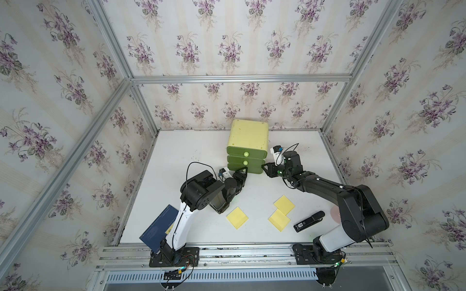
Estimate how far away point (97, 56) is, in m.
0.749
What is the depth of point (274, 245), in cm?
77.8
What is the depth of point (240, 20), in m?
0.795
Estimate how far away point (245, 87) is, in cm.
104.5
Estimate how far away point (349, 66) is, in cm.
94.2
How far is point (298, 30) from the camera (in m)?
0.824
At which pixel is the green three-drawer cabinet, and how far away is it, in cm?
(246, 149), 84.9 cm
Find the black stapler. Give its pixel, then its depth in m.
(315, 218), 0.803 m
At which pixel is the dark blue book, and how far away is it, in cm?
(153, 236), 78.9 cm
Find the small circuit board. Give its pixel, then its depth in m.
(172, 273), 0.721 m
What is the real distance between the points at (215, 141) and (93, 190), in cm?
71.4
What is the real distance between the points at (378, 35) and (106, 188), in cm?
140.4
